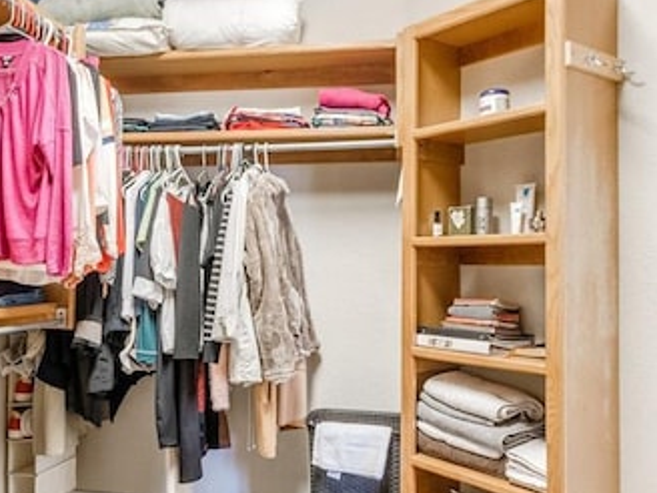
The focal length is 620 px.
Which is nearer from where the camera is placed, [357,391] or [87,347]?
[87,347]

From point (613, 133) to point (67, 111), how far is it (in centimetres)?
163

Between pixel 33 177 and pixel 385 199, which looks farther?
pixel 385 199

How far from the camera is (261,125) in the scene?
242cm

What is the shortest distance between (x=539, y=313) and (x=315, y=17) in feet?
5.05

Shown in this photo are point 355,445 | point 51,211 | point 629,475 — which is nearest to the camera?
point 51,211

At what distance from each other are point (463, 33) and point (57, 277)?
1.59m

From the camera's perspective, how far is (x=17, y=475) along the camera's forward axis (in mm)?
2298

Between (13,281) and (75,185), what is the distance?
1.38ft

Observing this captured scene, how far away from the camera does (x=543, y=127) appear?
2074 millimetres

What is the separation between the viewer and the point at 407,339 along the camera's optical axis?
2.20 meters

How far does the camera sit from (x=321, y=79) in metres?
2.66

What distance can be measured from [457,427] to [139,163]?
1.56 meters

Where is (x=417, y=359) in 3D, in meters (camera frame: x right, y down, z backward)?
(0.30, 0.39, -2.20)

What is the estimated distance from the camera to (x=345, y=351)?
8.67 ft

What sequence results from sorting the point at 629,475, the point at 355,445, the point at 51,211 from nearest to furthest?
the point at 51,211 → the point at 629,475 → the point at 355,445

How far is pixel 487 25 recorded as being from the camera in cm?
215

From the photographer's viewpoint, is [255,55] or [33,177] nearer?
[33,177]

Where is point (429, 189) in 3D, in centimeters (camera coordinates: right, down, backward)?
(35, -21, -229)

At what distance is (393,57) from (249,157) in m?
0.69

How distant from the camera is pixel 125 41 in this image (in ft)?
7.59

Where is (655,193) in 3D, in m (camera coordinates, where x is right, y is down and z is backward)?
(0.94, -0.15, -1.92)

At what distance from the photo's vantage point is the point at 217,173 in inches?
95.1
